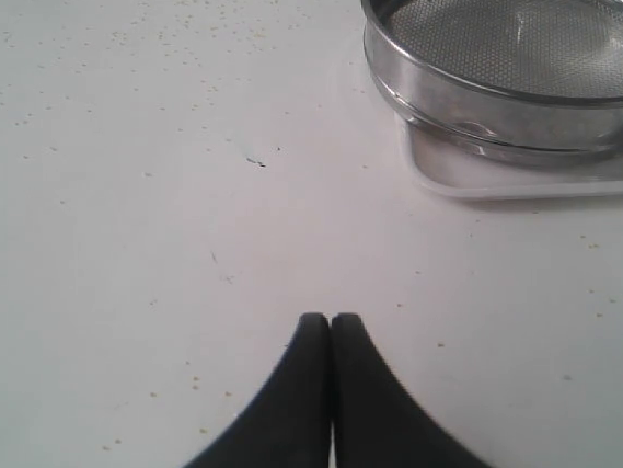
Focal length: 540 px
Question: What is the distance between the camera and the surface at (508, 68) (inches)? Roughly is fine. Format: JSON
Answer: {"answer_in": 13}

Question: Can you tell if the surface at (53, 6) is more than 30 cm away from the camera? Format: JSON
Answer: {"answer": true}

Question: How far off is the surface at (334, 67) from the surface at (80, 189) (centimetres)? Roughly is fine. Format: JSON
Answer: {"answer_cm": 18}

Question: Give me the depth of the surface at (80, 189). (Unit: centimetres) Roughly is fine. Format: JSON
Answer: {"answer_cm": 31}

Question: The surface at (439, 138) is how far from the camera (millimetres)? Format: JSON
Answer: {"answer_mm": 302}

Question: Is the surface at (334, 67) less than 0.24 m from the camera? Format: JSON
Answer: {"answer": false}

